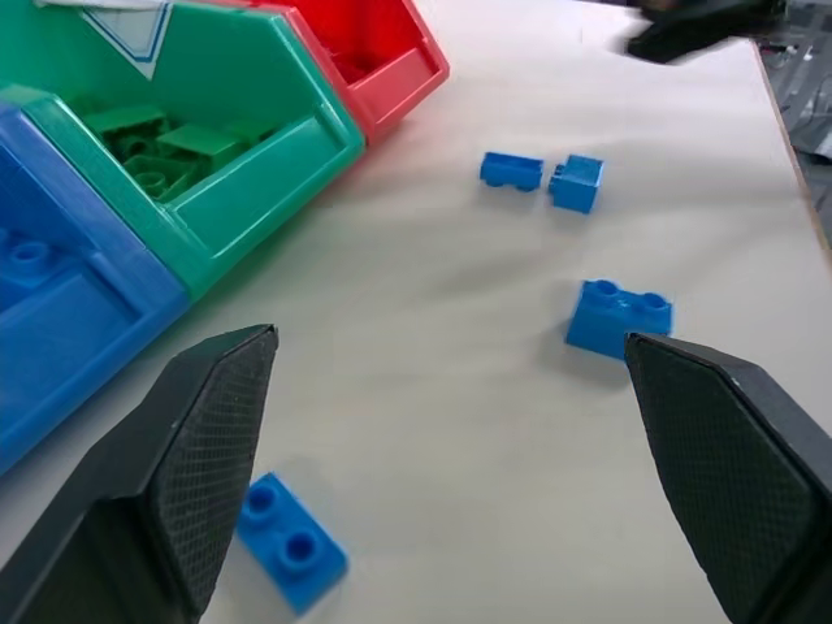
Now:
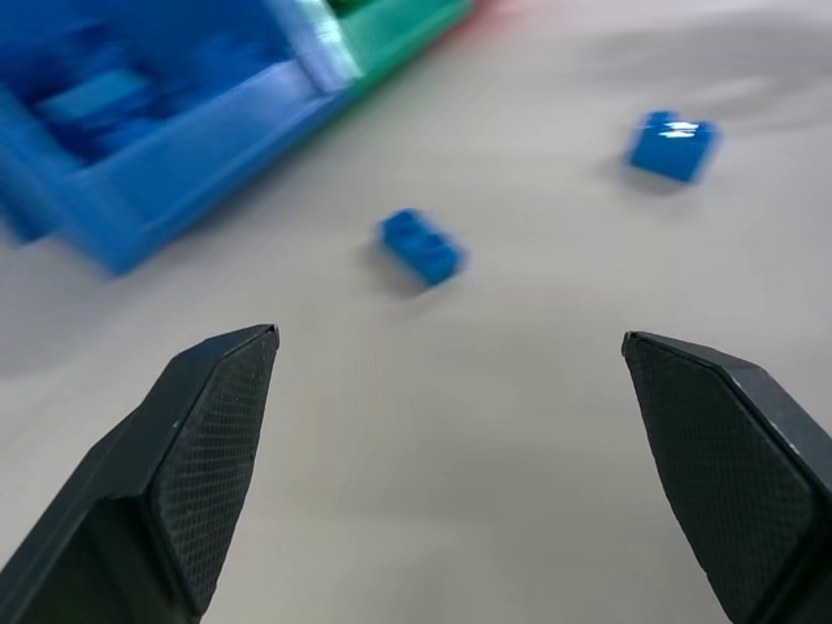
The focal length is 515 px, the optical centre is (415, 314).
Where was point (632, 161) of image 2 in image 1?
[572, 345]
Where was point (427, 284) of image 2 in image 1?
[293, 605]
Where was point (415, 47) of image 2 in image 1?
[294, 209]
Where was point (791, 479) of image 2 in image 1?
on the gripper
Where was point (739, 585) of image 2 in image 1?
on the gripper
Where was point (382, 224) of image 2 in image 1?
hidden
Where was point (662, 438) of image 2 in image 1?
on the gripper
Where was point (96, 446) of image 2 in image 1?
on the gripper
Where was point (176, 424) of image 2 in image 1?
on the gripper
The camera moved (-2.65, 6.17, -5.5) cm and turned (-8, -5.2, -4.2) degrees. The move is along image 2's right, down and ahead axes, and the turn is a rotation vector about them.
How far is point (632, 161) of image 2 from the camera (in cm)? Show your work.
In image 1: (572, 345)
Lens distortion: small
With the camera's turn undone = (572, 345) rotated by (8, 5.2, 4.2) degrees = (625, 286)
Disparity in y = 286 - 161 = 125 px
Pixels from centre = 286 - 314 = -28 px
Depth = (focal length × move down - pixels from centre × move ahead) / disparity = (515 × 6.17 - (-28) × (-5.5)) / 125 = (3177.55 - 154) / 125 = 3023.55 / 125 = 24.2 cm
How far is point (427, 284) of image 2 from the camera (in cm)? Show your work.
In image 1: (293, 605)
Lens distortion: small
With the camera's turn undone = (293, 605) rotated by (8, 5.2, 4.2) degrees = (331, 505)
Disparity in y = 505 - 284 = 221 px
Pixels from centre = 505 - 314 = 191 px
Depth = (focal length × move down - pixels from centre × move ahead) / disparity = (515 × 6.17 - 191 × (-5.5)) / 221 = (3177.55 - (-1050.5)) / 221 = 4228.05 / 221 = 19.1 cm
